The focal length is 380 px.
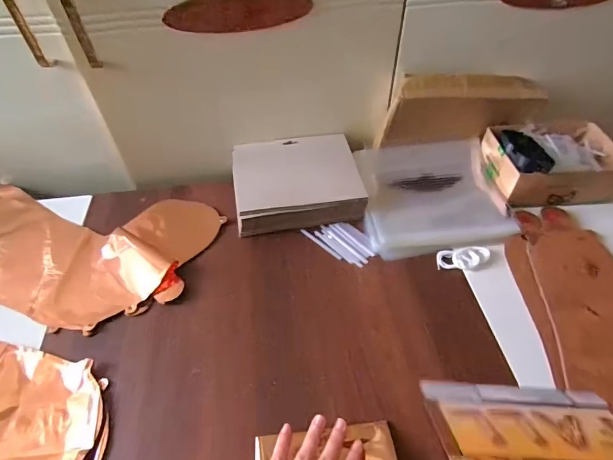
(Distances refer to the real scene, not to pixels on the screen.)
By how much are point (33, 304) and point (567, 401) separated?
0.651 meters

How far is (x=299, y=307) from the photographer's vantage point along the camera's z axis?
20.00 inches

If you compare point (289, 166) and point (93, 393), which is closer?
point (93, 393)

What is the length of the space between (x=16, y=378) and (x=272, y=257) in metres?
0.338

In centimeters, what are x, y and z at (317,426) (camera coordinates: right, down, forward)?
(1.2, 20.3, 39.1)

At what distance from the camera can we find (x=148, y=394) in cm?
42.3

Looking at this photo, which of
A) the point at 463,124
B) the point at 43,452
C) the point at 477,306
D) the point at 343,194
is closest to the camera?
the point at 43,452

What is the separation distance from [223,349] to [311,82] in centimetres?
51.0

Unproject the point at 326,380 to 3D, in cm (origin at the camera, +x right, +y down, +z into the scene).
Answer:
(2.3, 17.5, 44.3)

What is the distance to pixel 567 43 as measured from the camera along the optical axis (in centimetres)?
69.2

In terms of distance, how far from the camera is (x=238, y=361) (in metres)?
0.455

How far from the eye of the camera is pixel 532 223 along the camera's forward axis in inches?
23.41

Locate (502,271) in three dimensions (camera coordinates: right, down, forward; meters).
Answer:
(0.272, 0.058, 0.529)

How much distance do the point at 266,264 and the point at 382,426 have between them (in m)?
0.258

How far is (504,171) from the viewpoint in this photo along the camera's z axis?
592 mm

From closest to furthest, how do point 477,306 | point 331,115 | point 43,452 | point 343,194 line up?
1. point 43,452
2. point 477,306
3. point 343,194
4. point 331,115

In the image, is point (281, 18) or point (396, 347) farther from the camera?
point (281, 18)

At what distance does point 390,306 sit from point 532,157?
312 millimetres

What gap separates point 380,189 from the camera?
0.650m

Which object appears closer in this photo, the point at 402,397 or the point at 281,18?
the point at 402,397

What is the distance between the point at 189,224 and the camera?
592 mm

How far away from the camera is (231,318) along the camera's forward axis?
493 millimetres

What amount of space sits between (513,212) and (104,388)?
602 mm
